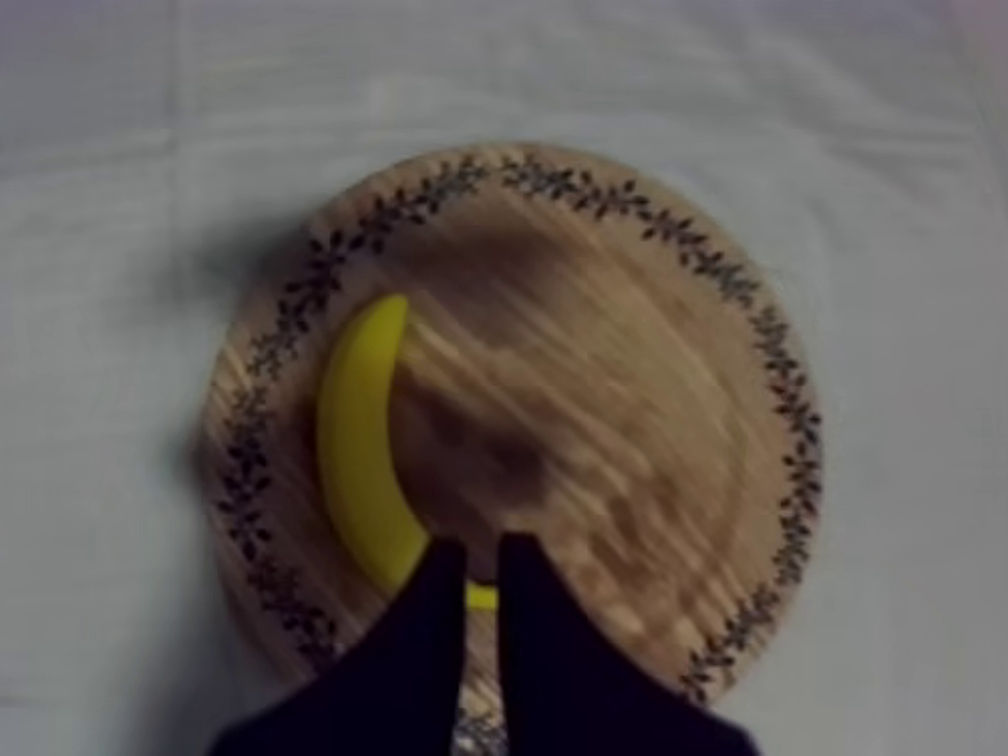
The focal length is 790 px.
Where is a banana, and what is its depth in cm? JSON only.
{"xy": [353, 433], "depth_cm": 31.5}
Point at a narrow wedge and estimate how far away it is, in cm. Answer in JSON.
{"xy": [367, 487], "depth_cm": 31.4}
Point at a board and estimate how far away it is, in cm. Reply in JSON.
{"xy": [620, 385], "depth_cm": 37.3}
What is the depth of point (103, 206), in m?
0.323
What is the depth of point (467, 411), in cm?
35.6
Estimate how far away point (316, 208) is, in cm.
34.7
